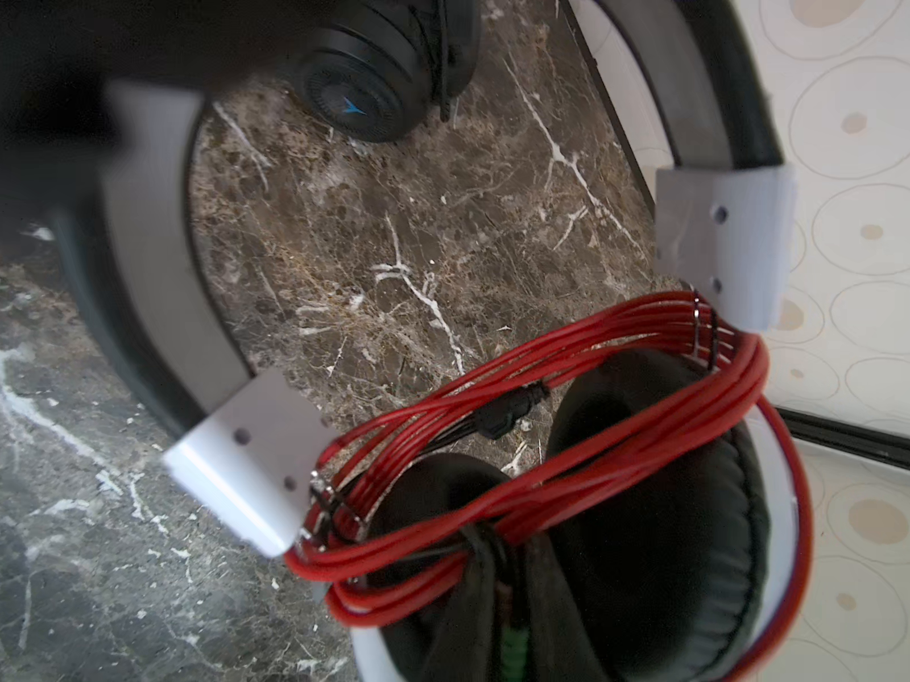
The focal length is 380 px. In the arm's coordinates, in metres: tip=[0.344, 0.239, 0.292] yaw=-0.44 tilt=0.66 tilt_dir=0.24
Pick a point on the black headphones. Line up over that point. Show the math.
Black headphones: pixel (389, 60)
Going straight down, the gripper lands at: (340, 377)
Error right in the image ≈ 0.021 m
Error up in the image ≈ 0.203 m
Image right, in the arm's axes = (cos(yaw), sin(yaw)) = (cos(-0.44), sin(-0.44)) = (0.905, -0.426)
Image up, in the arm's axes = (-sin(yaw), cos(yaw)) = (0.426, 0.905)
Move = error right × image right + error up × image up = 0.021 × (0.905, -0.426) + 0.203 × (0.426, 0.905) = (0.105, 0.175) m
New position = tip + move = (0.344, 0.239) + (0.105, 0.175) = (0.449, 0.414) m
Distance to move = √(0.105² + 0.175²) = 0.204 m
Lined up to begin with (within 0.02 m)? 0.204 ≥ 0.02, so no
